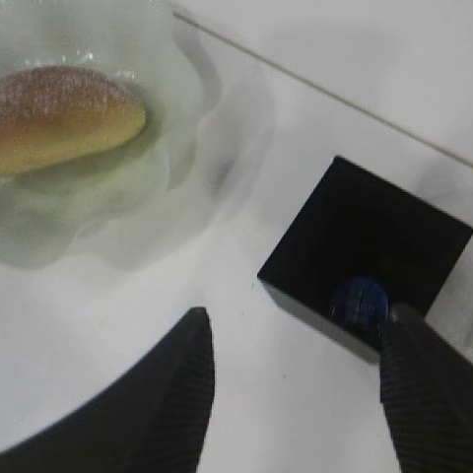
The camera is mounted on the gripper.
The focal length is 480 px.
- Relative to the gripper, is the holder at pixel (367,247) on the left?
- No
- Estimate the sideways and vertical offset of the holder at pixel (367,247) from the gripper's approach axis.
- Right by 3.4 cm, then down by 3.0 cm
